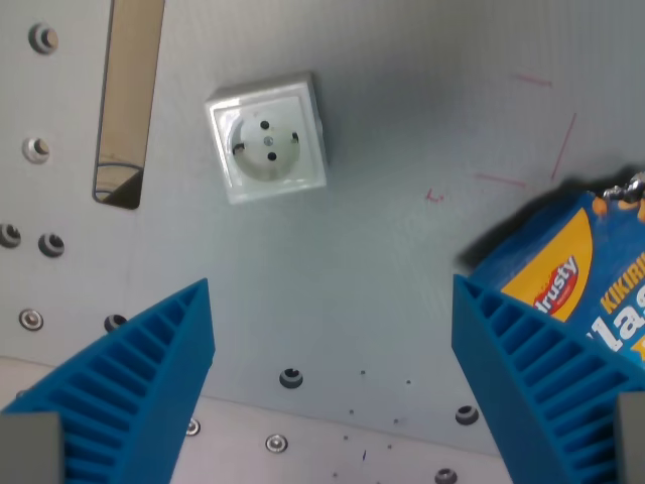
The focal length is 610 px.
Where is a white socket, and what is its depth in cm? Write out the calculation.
Pixel: (265, 125)
Edges: (257, 85), (279, 194)
Size in pixels = sqrt((279 - 257)^2 + (194 - 85)^2) = 111 px
True size: about 6.5 cm
Depth = focal length * true size / size in pixels = 610 * 6.5 / 111 = 35.7 cm
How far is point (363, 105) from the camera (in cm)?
39.6
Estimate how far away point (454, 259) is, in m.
0.436
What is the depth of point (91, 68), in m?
0.387
